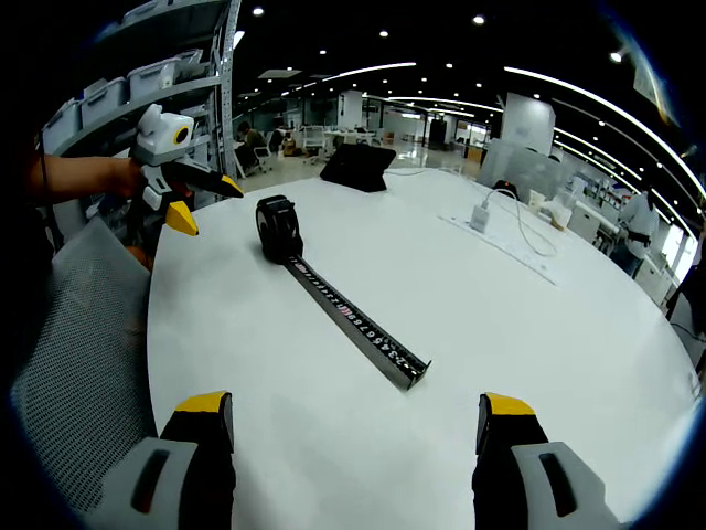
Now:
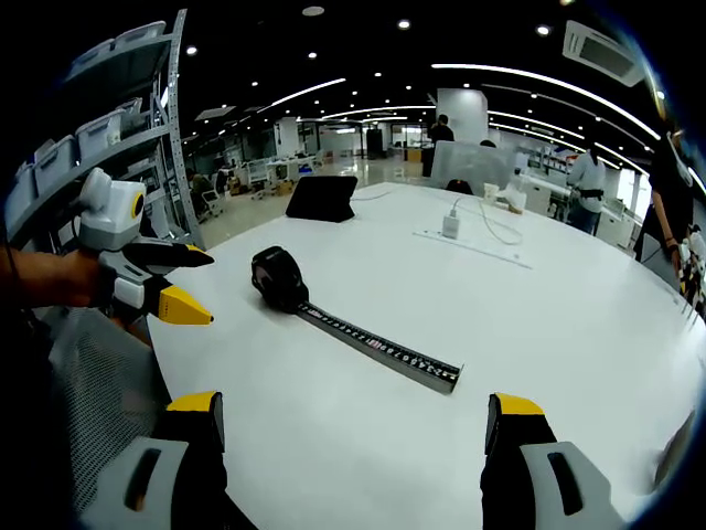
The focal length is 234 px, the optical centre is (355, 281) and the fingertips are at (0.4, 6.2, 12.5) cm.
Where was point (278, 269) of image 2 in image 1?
[273, 216]
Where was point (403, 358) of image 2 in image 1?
[368, 333]
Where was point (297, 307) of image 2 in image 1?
[287, 258]
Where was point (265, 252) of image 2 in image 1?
[269, 198]
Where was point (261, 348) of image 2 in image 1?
[242, 287]
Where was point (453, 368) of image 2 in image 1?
[418, 362]
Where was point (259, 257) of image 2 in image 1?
[262, 202]
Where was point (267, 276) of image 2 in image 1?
[264, 222]
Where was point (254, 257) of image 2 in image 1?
[259, 202]
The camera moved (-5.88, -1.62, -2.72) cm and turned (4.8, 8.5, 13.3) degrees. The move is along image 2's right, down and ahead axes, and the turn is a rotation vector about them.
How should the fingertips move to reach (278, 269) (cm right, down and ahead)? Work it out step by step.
Same point in image 1: (273, 216)
Lens distortion: small
Corrected for the turn = (273, 216) rotated by (-4.8, -8.5, -13.3) degrees = (222, 258)
Shift in x = 222 - 278 = -56 px
Pixels from centre = 222 - 355 = -133 px
Depth = (focal length * move right - pixels from centre * move ahead) / shift = (234 * (-5.88) - (-133) * (-2.72)) / (-56) = (-1375.92 - 361.76) / (-56) = -1737.68 / (-56) = 31.0 cm
Right of the camera ~ -10.7 cm
Down from the camera ~ -1.7 cm
Offset = (right, down, depth) - fingertips = (-10.7, -1.7, 31.0) - (0.4, 6.2, 12.5) = (-11.1, -7.9, 18.5) cm
Would closing now pinch that exact spot? no
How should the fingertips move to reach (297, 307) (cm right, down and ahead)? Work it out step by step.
Same point in image 1: (287, 258)
Lens distortion: small
Corrected for the turn = (287, 258) rotated by (-4.8, -8.5, -13.3) degrees = (246, 298)
Shift in x = 246 - 297 = -51 px
Pixels from centre = 246 - 355 = -109 px
Depth = (focal length * move right - pixels from centre * move ahead) / shift = (234 * (-5.88) - (-109) * (-2.72)) / (-51) = (-1375.92 - 296.48) / (-51) = -1672.4 / (-51) = 32.8 cm
Right of the camera ~ -8.5 cm
Down from the camera ~ 3.7 cm
Offset = (right, down, depth) - fingertips = (-8.5, 3.7, 32.8) - (0.4, 6.2, 12.5) = (-8.9, -2.5, 20.3) cm
Would closing now pinch that exact spot? no
